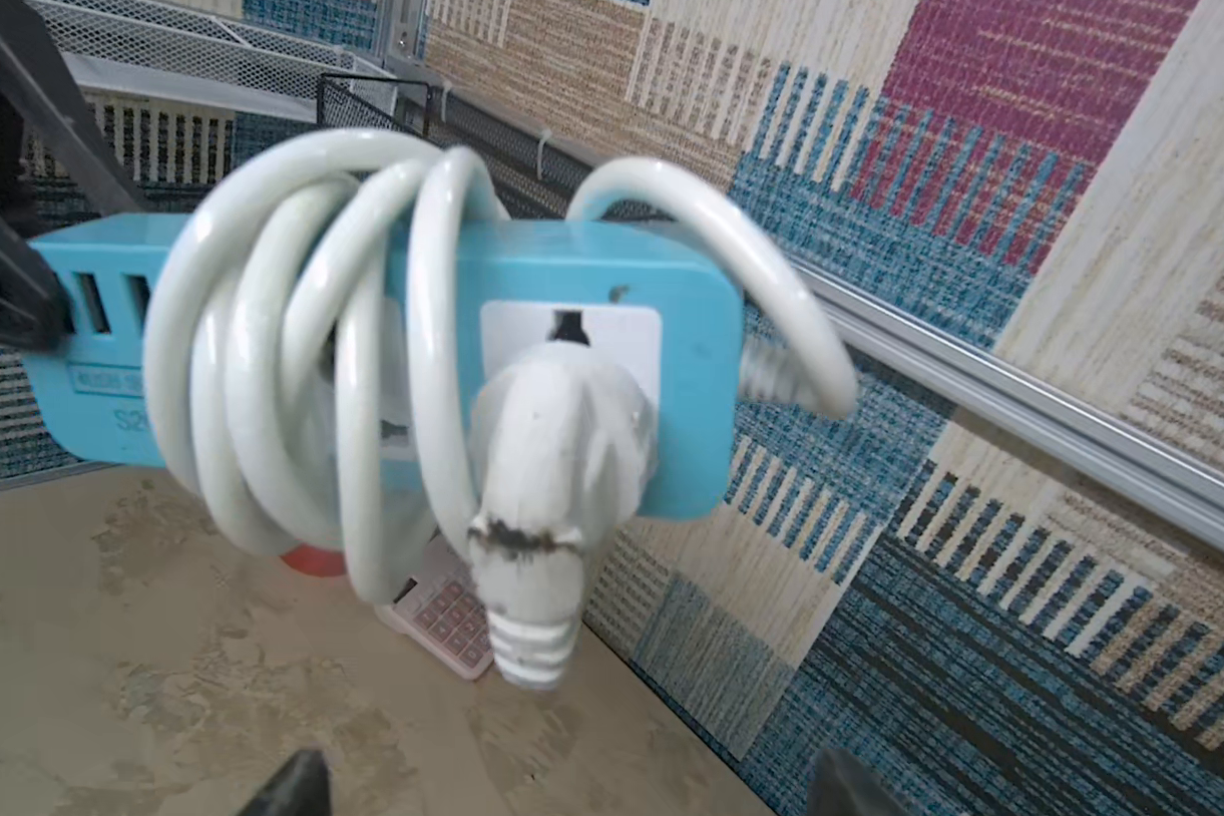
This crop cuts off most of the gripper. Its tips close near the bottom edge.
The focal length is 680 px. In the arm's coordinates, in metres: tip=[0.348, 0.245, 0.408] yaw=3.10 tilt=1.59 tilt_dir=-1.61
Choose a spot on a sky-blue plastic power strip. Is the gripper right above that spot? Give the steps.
Sky-blue plastic power strip: pixel (556, 267)
Spot straight below the gripper: below the picture
Error right in the picture ≈ -0.020 m
Error up in the picture ≈ 0.064 m
Picture right, in the arm's axes = (cos(yaw), sin(yaw)) = (cos(3.10), sin(3.10)) = (-0.999, 0.042)
Picture up, in the arm's axes = (-sin(yaw), cos(yaw)) = (-0.042, -0.999)
Move = error right × picture right + error up × picture up = -0.020 × (-0.999, 0.042) + 0.064 × (-0.042, -0.999) = (0.017, -0.065) m
New position = tip + move = (0.348, 0.245) + (0.017, -0.065) = (0.365, 0.180) m
Distance to move = √(0.017² + (-0.065)²) = 0.067 m
Lined up (within 0.02 m)? 0.067 ≥ 0.02, so no
